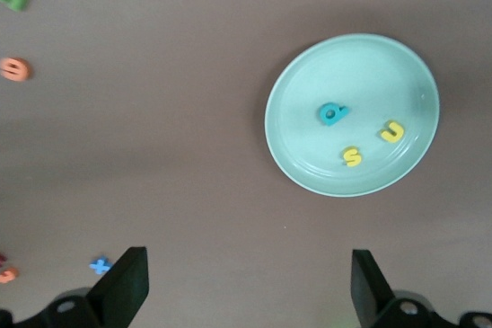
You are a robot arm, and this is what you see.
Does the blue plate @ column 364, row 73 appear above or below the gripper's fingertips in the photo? above
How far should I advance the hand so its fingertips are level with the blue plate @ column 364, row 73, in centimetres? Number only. 23.8
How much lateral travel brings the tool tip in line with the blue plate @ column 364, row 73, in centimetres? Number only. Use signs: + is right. 11.3
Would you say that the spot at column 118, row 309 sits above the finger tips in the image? no
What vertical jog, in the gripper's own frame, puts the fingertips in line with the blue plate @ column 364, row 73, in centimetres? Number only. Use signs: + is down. -9.7
